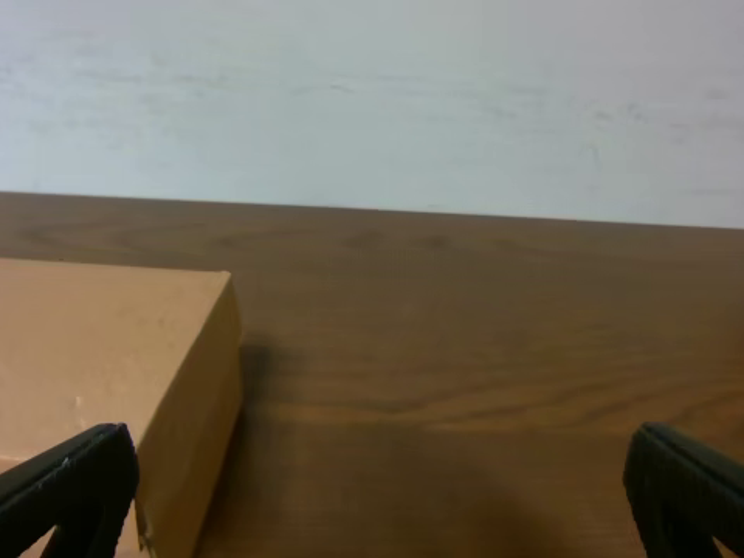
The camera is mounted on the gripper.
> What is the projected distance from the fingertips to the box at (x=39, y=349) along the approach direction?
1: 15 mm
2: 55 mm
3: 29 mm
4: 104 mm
4
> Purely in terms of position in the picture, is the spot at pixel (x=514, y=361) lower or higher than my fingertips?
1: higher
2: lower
1
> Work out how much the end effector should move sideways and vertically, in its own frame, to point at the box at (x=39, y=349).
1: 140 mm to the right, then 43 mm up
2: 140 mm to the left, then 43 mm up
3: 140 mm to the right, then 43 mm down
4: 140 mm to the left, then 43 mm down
4
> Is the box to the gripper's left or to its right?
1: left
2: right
1
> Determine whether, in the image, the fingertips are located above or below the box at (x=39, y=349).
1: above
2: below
2
